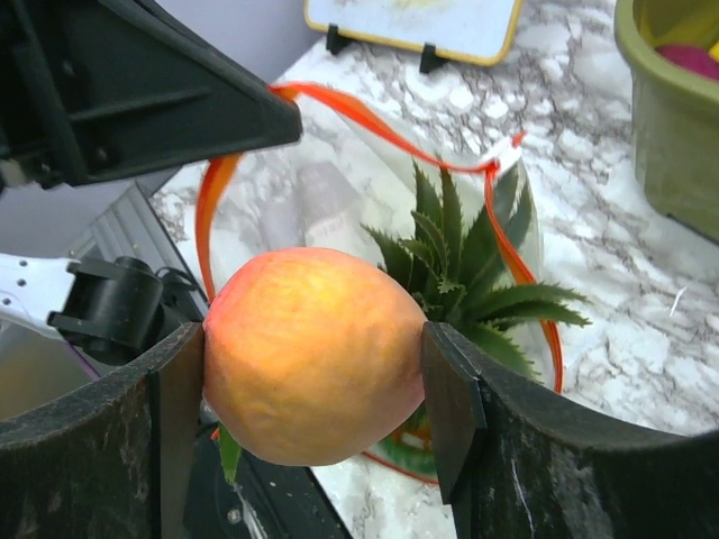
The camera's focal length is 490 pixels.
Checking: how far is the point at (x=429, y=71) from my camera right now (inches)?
21.2 in
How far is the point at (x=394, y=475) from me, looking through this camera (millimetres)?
384 mm
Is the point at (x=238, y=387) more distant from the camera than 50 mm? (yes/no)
yes
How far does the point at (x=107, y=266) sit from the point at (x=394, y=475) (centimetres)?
29.5 cm
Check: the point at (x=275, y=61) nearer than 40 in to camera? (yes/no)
yes
